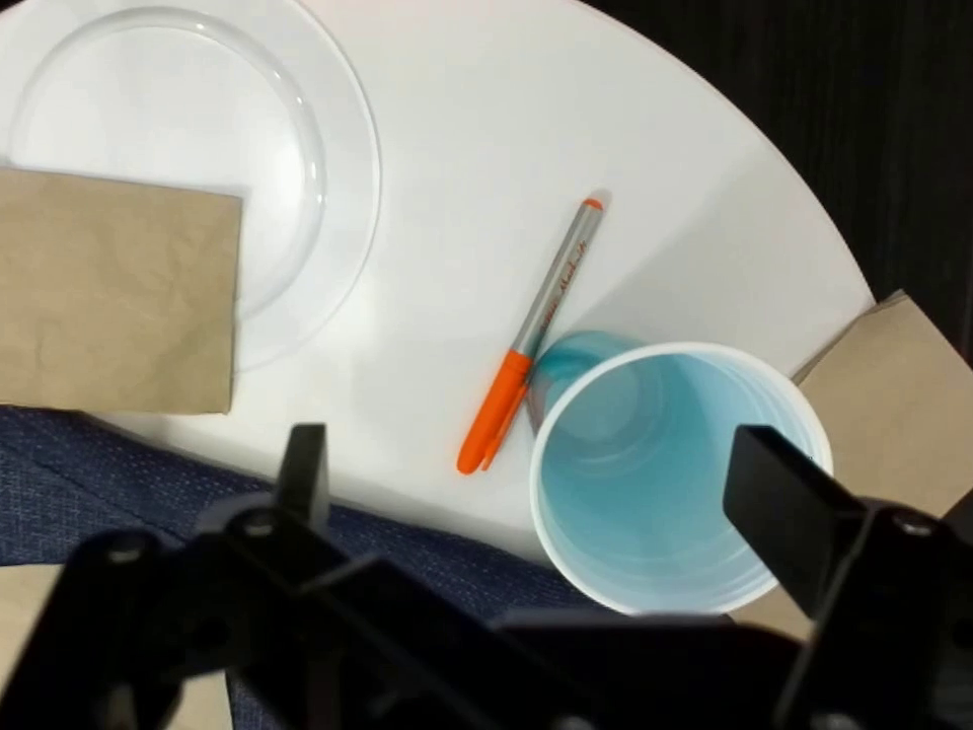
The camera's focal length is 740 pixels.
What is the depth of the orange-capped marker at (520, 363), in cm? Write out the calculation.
Actual size: about 14.2 cm
Opposite edges: (466, 474), (599, 201)
Size in pixels = sqrt((599 - 466)^2 + (474 - 201)^2) = 304 px
Distance from the camera = focal length * actual size / size in pixels = 740 * 14.2 / 304 = 34.6 cm
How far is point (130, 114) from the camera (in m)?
0.329
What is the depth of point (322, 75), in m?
0.325
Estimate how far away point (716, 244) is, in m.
0.344
